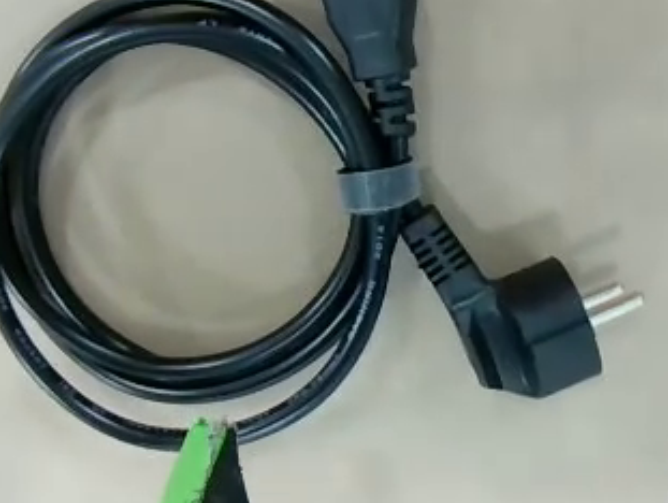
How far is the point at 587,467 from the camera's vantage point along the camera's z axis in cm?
25.3

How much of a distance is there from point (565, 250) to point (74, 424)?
0.550ft

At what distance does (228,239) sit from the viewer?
22.7cm

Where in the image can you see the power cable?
[379,185]

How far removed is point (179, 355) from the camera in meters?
0.238

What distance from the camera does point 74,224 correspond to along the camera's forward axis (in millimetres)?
226

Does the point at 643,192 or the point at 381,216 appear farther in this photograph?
the point at 643,192

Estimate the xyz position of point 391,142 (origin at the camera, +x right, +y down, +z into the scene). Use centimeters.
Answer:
(1.5, -2.8, 20.1)

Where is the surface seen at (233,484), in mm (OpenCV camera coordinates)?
(-19, 43, 140)

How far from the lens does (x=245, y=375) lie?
22.2cm

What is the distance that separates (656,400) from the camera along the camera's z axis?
0.807ft

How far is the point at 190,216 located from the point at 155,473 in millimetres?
89

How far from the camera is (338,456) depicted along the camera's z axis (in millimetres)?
249

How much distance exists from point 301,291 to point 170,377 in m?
0.047

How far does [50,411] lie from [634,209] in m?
0.198

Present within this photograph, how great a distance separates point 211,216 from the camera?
22.5cm

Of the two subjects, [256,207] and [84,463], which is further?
[84,463]

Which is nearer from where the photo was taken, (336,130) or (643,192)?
(336,130)
